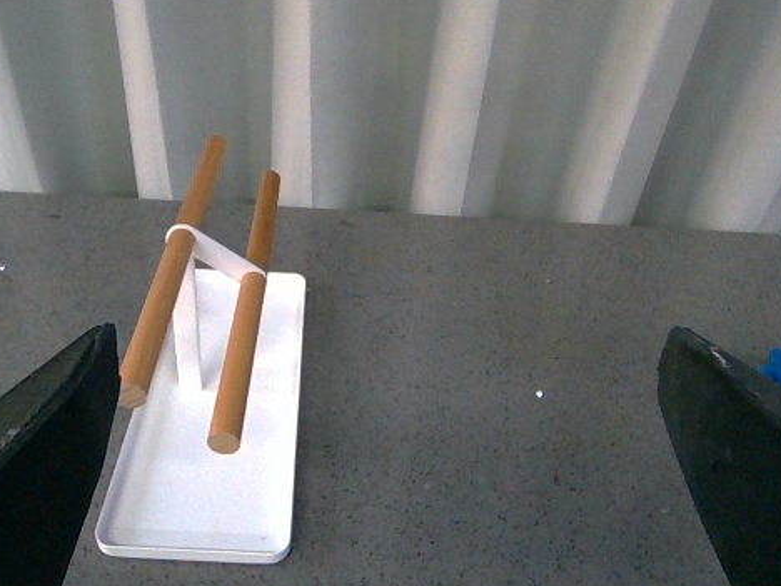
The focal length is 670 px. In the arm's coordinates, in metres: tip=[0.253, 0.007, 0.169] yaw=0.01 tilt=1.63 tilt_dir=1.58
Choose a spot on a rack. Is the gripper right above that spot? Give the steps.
Rack: at (206, 488)
Where the gripper would land: below the image
Offset right in the image ≈ -0.069 m
Offset up in the image ≈ 0.204 m
Image right, in the arm's axes = (cos(yaw), sin(yaw)) = (cos(0.01), sin(0.01)) = (1.000, 0.010)
Image up, in the arm's axes = (-sin(yaw), cos(yaw)) = (-0.010, 1.000)
Move = offset right × image right + offset up × image up = -0.069 × (1.000, 0.010) + 0.204 × (-0.010, 1.000) = (-0.071, 0.203) m
Goal = tip + move = (0.253, 0.007) + (-0.071, 0.203) = (0.182, 0.210) m
Length of the move = √((-0.071)² + 0.203²) = 0.215 m
Lined up (within 0.02 m)? 0.215 ≥ 0.02, so no
